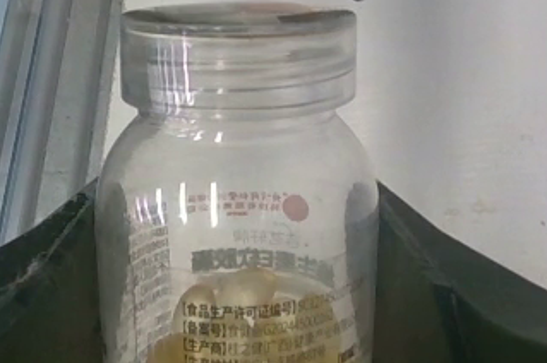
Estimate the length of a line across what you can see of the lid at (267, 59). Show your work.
Physical size ~ 3.7 cm
Edges: (122, 59), (355, 59)
Size in the image = 355 - 122 = 233 px
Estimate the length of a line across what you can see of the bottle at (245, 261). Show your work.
Physical size ~ 4.7 cm
Edges: (98, 261), (374, 261)
Size in the image = 374 - 98 = 276 px
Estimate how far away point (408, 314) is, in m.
0.099
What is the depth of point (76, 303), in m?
0.106
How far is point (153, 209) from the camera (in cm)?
10.1
